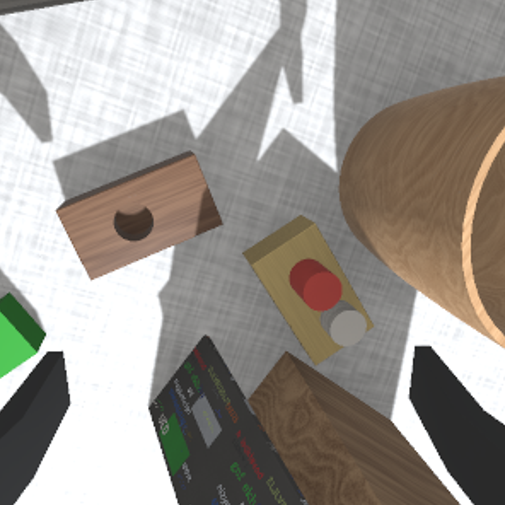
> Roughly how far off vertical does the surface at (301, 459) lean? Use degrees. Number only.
0
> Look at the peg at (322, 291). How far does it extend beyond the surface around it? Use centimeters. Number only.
2.2
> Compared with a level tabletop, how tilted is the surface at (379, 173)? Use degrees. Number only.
87
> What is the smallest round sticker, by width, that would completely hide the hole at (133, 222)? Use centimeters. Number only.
1.7
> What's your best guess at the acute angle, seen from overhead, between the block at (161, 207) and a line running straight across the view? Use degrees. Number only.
21
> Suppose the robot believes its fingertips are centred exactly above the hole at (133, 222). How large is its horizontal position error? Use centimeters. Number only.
4.3
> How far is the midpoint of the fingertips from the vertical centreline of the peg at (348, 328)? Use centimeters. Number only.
7.1
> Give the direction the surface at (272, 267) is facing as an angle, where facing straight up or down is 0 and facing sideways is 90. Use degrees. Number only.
1
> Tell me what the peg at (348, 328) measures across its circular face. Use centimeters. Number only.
1.8
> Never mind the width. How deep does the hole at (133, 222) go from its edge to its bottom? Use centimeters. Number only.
1.4
